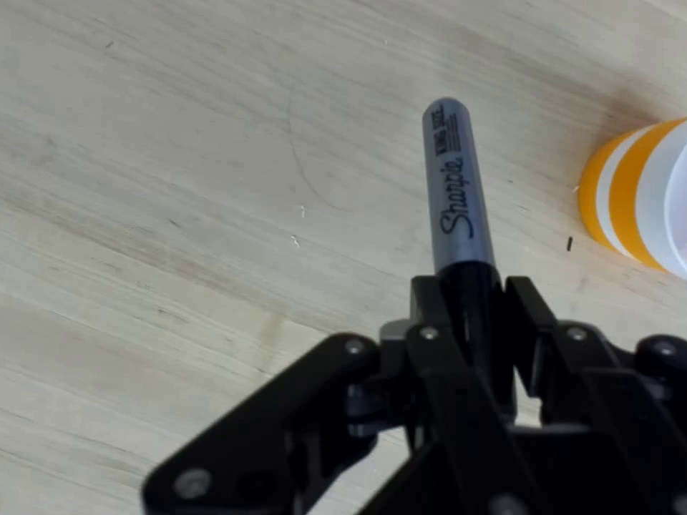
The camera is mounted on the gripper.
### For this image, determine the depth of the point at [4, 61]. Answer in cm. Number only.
26.3

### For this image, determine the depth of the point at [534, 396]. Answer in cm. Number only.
14.2

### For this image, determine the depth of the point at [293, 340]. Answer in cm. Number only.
27.8

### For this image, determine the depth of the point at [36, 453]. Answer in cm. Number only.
28.9

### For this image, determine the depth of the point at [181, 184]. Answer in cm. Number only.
26.8

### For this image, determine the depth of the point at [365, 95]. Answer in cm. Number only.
26.0

